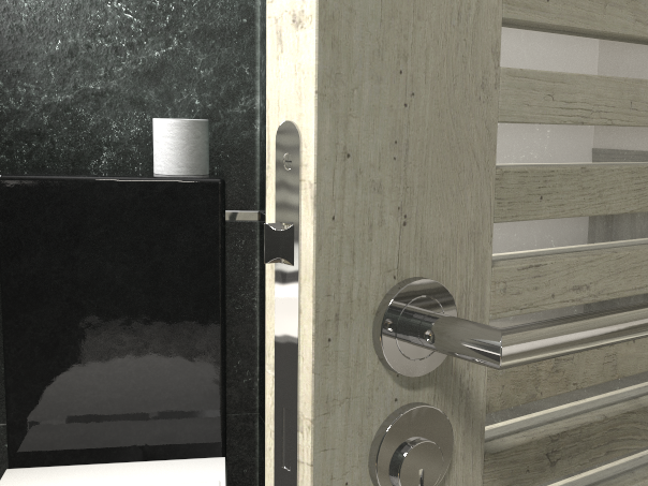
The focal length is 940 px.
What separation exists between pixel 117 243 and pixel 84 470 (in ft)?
1.72

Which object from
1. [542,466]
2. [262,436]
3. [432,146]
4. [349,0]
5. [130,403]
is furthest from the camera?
[262,436]

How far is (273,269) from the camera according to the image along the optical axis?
1.86 feet

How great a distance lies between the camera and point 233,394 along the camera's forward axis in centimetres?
258

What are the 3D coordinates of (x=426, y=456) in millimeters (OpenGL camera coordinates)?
(64, -134, -583)

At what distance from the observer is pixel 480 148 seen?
0.59m

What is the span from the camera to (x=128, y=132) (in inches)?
96.7

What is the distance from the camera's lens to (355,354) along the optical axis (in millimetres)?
557

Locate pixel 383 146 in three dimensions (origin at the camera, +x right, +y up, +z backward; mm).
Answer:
(35, 56, -549)

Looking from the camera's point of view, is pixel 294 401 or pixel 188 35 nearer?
pixel 294 401

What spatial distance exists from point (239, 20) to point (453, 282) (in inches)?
77.2

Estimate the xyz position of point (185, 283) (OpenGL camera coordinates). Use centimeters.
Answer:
(-32, -10, -228)

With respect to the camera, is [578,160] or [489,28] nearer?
[489,28]

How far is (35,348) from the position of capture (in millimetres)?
2269

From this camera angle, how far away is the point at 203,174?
2329mm

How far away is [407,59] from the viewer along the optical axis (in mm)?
550

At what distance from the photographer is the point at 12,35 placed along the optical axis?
2398 millimetres

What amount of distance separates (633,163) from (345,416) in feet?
1.07

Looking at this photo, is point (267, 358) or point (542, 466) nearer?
point (267, 358)

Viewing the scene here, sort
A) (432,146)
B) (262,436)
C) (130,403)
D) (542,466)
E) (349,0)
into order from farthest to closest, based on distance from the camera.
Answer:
(262,436) → (130,403) → (542,466) → (432,146) → (349,0)

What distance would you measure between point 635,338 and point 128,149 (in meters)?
2.02

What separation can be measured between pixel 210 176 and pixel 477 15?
5.75 feet

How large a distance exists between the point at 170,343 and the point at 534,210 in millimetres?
1762
